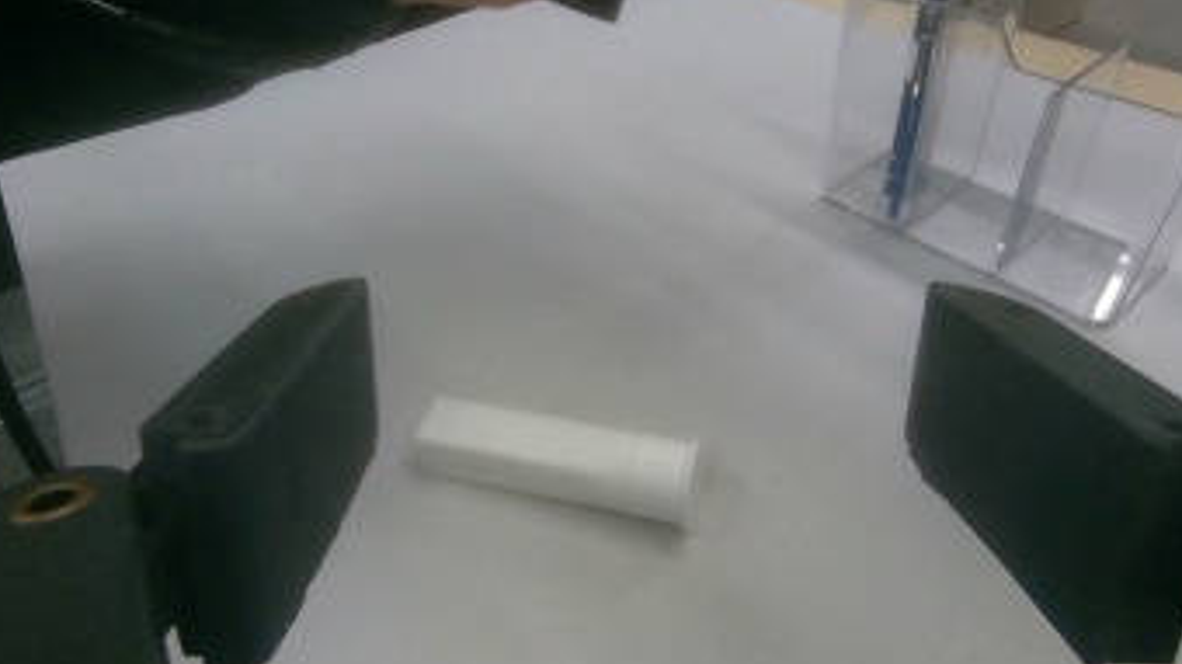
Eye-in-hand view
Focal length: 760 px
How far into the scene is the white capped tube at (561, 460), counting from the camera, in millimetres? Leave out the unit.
226
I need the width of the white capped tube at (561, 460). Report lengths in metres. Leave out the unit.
0.025
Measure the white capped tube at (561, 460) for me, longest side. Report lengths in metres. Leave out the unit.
0.089
